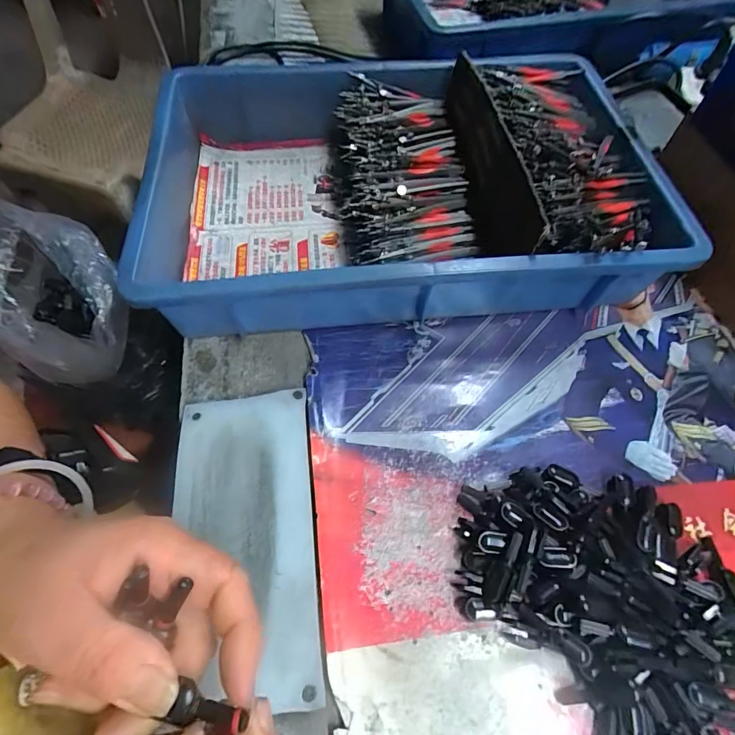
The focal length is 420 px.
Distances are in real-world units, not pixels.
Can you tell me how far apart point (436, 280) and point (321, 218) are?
18.2cm

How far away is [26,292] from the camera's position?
1.548ft

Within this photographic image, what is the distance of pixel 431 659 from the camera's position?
0.26 metres

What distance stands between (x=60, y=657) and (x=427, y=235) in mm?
341

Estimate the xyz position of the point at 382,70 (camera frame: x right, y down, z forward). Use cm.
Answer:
(1.5, -31.1, 44.2)

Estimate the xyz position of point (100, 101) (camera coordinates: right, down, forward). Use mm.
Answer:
(-646, -642, 1020)

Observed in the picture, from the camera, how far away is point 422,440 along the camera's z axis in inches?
12.68

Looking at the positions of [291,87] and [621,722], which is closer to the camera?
[621,722]

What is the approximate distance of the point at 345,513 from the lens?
0.966 feet

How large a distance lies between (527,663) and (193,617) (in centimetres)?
20.4

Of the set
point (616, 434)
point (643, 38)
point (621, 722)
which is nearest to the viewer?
point (621, 722)

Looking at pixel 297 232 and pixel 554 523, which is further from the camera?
pixel 297 232

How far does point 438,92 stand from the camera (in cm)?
44.2

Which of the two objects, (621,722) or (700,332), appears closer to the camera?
(621,722)

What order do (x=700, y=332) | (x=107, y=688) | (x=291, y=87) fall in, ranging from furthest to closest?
(x=291, y=87)
(x=700, y=332)
(x=107, y=688)

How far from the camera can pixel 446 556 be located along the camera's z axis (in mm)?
284

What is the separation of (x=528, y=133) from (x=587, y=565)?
1.109 ft

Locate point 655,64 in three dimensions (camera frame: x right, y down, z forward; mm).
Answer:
(354, -372, 518)

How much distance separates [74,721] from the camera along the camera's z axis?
0.21 meters

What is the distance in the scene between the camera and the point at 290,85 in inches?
17.34

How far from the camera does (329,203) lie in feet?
1.43

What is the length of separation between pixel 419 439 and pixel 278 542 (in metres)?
0.12

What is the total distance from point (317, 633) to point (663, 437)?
29.1 cm
